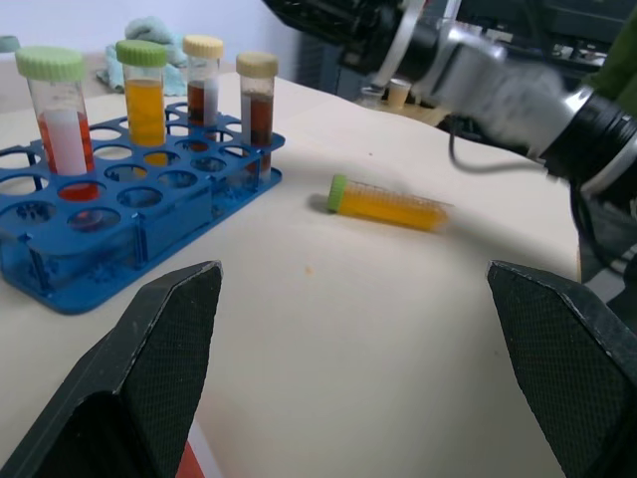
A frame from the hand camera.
The actual distance between the spot at pixel <431, 243> and the spot at pixel <178, 201> is close to 8.5 in.
distance from the spot at pixel <118, 122> to the yellow tube at <388, 206> is roughly 9.8 in
The depth at the yellow tube at <388, 206> is 14.1 in.
Between the spot at pixel <178, 201> and the spot at pixel <550, 387>, the lens is nearest to the spot at pixel <550, 387>.
The camera is separated from the spot at pixel <431, 243> by 13.8 in.
